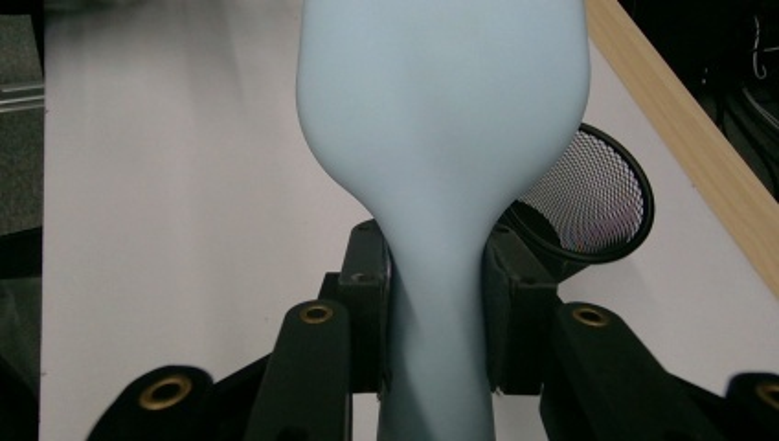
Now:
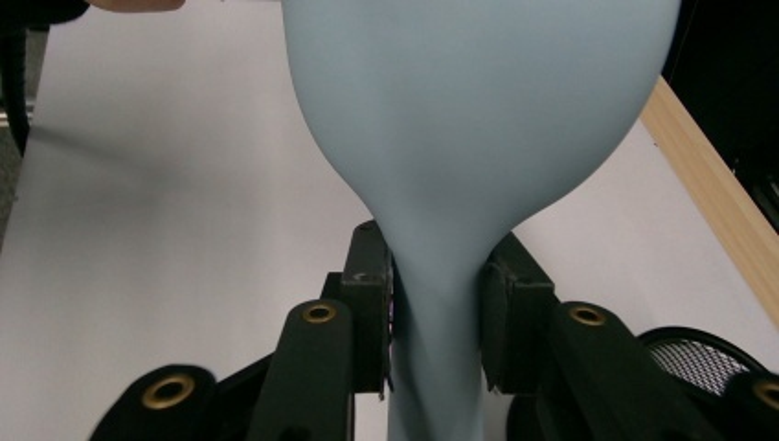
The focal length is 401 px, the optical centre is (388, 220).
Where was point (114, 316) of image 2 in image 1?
[138, 188]
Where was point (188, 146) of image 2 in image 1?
[176, 61]
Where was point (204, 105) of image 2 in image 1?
[185, 29]
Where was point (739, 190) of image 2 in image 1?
[659, 61]
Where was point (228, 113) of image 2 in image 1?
[206, 33]
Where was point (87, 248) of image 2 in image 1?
[108, 143]
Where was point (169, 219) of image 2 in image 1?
[170, 117]
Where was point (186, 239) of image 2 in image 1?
[185, 130]
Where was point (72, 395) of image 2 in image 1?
[117, 241]
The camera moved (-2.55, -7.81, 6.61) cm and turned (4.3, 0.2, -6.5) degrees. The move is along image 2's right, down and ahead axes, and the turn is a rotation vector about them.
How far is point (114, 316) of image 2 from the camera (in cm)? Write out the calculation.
Same point in image 1: (138, 188)
Lens distortion: small
With the camera's turn undone = (138, 188) rotated by (-4.3, -0.2, 6.5) degrees = (141, 190)
Parallax in y = 190 - 316 = -126 px
Pixels from centre = 190 - 220 = -30 px
Depth = (focal length * move down - pixels from centre * move ahead) / parallax = (401 * (-7.81) - (-30) * 6.61) / (-126) = (-3131.81 - (-198.3)) / (-126) = -2933.51 / (-126) = 23.3 cm
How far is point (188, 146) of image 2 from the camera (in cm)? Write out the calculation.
Same point in image 1: (176, 61)
Lens distortion: small
With the camera's turn undone = (176, 61) rotated by (-4.3, -0.2, 6.5) degrees = (197, 72)
Parallax in y = 72 - 146 = -74 px
Pixels from centre = 72 - 220 = -148 px
Depth = (focal length * move down - pixels from centre * move ahead) / parallax = (401 * (-7.81) - (-148) * 6.61) / (-74) = (-3131.81 - (-978.28)) / (-74) = -2153.53 / (-74) = 29.1 cm
